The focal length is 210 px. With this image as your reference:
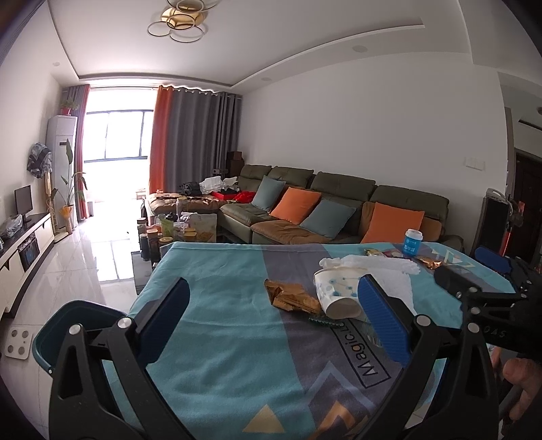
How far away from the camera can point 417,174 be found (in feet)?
4.903

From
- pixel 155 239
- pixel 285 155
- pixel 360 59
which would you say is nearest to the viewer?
pixel 155 239

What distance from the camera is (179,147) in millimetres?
3262

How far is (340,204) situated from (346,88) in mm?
1444

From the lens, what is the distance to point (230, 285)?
337 millimetres

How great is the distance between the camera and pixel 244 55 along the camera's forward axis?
2124 mm

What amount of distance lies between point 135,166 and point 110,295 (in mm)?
3069

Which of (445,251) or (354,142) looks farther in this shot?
(354,142)

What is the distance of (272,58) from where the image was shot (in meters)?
2.201

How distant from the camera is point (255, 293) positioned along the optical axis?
32.3cm

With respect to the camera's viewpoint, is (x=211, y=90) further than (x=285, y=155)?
Yes

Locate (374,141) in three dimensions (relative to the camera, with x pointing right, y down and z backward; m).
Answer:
(1.012, -0.779, -1.807)

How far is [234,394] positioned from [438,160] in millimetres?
1990

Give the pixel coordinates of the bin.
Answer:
(55, 337)

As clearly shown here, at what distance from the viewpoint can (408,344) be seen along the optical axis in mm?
55

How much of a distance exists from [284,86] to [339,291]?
3324 millimetres

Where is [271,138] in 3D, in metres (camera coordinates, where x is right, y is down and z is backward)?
(-0.025, -1.254, -3.066)

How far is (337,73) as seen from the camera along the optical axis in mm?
2024
